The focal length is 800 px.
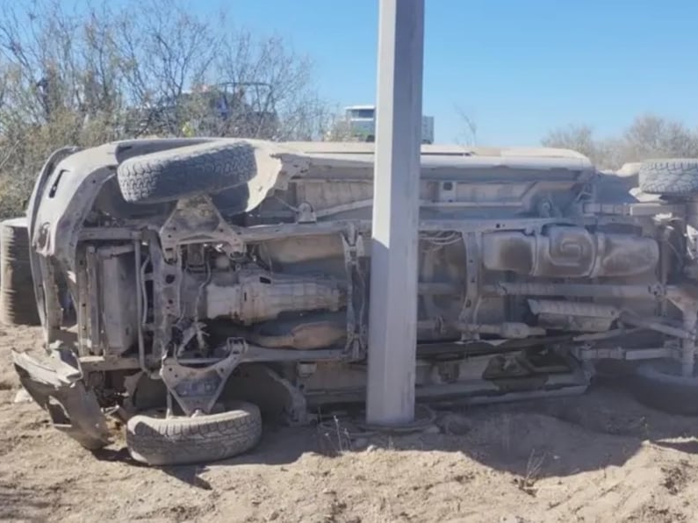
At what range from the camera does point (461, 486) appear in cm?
426

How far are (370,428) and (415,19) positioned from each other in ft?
8.26

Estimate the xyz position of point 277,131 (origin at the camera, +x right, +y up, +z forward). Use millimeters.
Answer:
(-1457, 2643, 16239)

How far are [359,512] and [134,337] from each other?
1.89 meters

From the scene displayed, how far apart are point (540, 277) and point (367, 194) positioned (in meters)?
1.43

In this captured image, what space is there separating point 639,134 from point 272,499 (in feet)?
77.7

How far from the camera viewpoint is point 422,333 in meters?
5.57

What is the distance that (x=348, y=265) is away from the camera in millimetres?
5280

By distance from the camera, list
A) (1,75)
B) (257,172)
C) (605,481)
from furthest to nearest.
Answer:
(1,75), (257,172), (605,481)

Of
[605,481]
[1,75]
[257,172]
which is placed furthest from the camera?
[1,75]

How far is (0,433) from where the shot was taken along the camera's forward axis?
17.2 ft

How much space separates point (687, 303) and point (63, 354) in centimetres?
430

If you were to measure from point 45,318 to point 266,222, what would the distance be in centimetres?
155

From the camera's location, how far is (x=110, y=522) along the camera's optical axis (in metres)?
3.84

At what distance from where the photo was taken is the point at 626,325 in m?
6.10

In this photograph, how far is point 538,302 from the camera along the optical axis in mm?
5688

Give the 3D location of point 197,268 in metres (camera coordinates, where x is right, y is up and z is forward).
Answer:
(-0.95, -0.04, 5.05)

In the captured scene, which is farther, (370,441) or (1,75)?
(1,75)

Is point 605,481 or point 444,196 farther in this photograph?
point 444,196

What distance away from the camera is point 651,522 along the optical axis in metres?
3.84

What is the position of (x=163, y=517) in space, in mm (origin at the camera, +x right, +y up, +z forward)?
(-898, -1242, 3904)

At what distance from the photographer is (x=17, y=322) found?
5.74m

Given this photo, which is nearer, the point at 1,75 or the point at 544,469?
the point at 544,469
